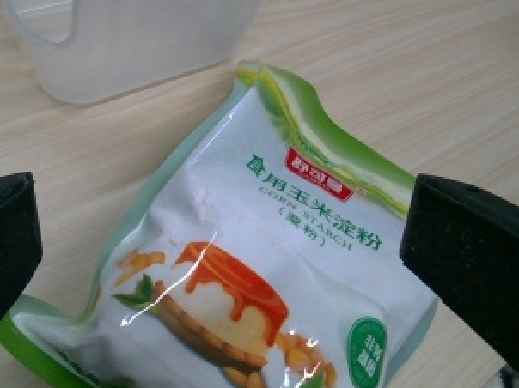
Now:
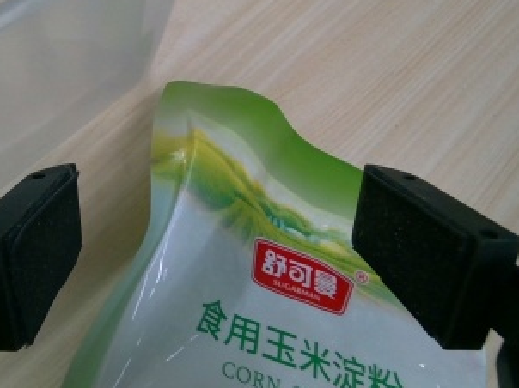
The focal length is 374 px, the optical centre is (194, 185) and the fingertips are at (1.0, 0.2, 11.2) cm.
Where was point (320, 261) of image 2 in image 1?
[332, 175]
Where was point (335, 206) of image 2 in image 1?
[347, 156]
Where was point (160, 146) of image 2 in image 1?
[241, 71]
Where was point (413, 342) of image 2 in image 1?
[393, 228]
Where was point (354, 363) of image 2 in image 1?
[349, 223]
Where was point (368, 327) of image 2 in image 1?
[362, 212]
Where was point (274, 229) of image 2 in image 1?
[302, 149]
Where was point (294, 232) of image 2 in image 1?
[316, 158]
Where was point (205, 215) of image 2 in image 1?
[261, 109]
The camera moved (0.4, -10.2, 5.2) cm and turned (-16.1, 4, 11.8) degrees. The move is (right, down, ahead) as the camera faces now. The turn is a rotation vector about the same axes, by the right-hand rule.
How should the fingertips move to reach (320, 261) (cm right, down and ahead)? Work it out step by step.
Match in image 1: (332, 175)
Lens distortion: small
With the camera's turn undone = (332, 175) rotated by (16.1, -4, -11.8) degrees = (294, 41)
Shift in y = 41 - 261 = -220 px
Pixels from centre = 41 - 185 = -144 px
Depth = (focal length * move down - pixels from centre * move ahead) / shift = (374 * (-10.2) - (-144) * 5.2) / (-220) = (-3814.8 - (-748.8)) / (-220) = -3066 / (-220) = 13.9 cm
Right of the camera = (x - centre x) * depth / focal length = (320 - 194) * 13.9 / 374 = 4.7 cm
Down from the camera = (y - centre y) * depth / focal length = (261 - 185) * 13.9 / 374 = 2.8 cm
Offset = (right, down, depth) - fingertips = (4.7, 2.8, 13.9) - (1.0, 0.2, 11.2) = (3.7, 2.6, 2.7) cm
Would the fingertips close on that exact spot? no
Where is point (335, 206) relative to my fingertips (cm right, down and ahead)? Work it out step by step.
Match in image 1: (347, 156)
Lens distortion: small
With the camera's turn undone = (347, 156) rotated by (16.1, -4, -11.8) degrees = (307, 17)
Shift in y = 17 - 206 = -189 px
Pixels from centre = 17 - 185 = -168 px
Depth = (focal length * move down - pixels from centre * move ahead) / shift = (374 * (-10.2) - (-168) * 5.2) / (-189) = (-3814.8 - (-873.6)) / (-189) = -2941.2 / (-189) = 15.6 cm
Right of the camera = (x - centre x) * depth / focal length = (335 - 194) * 15.6 / 374 = 5.9 cm
Down from the camera = (y - centre y) * depth / focal length = (206 - 185) * 15.6 / 374 = 0.9 cm
Offset = (right, down, depth) - fingertips = (5.9, 0.9, 15.6) - (1.0, 0.2, 11.2) = (4.9, 0.7, 4.4) cm
Would the fingertips close on that exact spot? no
